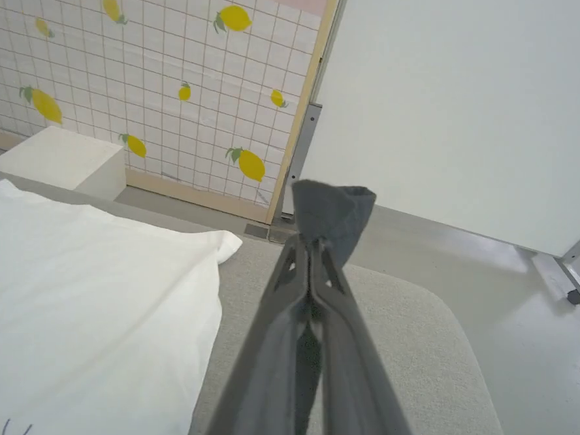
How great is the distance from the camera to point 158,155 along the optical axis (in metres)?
0.951

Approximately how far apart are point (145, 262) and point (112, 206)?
0.452 ft

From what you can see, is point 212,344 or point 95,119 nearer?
point 212,344

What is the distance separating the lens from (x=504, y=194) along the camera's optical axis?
41.62 inches

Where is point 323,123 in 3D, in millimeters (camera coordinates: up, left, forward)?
(287, -105, 985)

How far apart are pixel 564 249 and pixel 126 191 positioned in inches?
61.26

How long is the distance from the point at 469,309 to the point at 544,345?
232 mm

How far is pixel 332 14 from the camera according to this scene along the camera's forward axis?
68.6 centimetres

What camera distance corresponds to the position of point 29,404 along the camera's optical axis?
0.849ft

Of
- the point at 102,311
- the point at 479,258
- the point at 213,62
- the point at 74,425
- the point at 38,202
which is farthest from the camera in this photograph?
the point at 479,258

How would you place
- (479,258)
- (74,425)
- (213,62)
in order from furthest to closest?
(479,258), (213,62), (74,425)

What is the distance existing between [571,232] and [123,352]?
1417 millimetres

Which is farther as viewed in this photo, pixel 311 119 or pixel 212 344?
pixel 311 119

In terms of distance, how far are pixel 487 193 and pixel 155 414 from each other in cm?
113.3

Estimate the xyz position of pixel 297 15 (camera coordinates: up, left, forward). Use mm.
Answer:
(441, -17, 692)

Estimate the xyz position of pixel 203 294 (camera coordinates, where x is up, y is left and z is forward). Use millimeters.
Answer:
(-88, 98, 372)

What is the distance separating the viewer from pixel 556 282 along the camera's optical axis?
1.195m

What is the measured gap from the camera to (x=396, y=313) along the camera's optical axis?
0.451 meters

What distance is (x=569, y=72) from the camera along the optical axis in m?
0.805

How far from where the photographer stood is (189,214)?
1014 millimetres

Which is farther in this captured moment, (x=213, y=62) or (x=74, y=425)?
(x=213, y=62)

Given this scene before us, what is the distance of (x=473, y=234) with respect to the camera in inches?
51.64

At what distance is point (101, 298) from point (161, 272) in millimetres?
69
